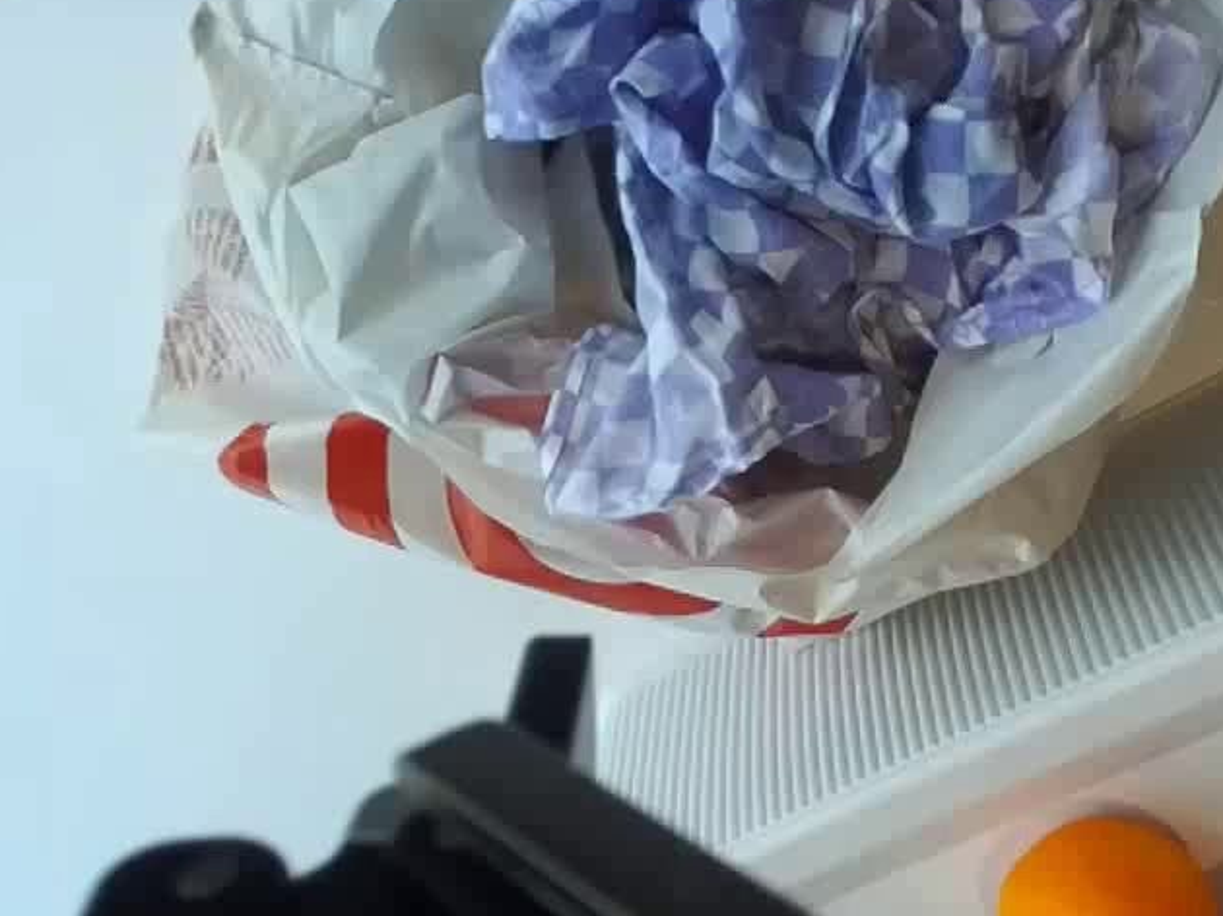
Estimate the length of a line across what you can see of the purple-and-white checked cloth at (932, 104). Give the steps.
Physical size ≈ 17.8 cm
Endpoints: (615, 155), (1209, 60)
Size in the image = √((1209 − 615)² + (155 − 60)²) = 602 px
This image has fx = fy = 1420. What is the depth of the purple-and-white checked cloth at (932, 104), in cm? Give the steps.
Depth = focal length × physical size / size in the image = 1420 × 17.8 / 602 = 42.0 cm
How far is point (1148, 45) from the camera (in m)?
0.423
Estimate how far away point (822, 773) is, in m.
0.539
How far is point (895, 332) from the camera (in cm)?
45.3
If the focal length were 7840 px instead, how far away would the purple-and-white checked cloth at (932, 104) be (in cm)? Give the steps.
Depth = focal length × physical size / size in the image = 7840 × 17.8 / 602 = 231.8 cm
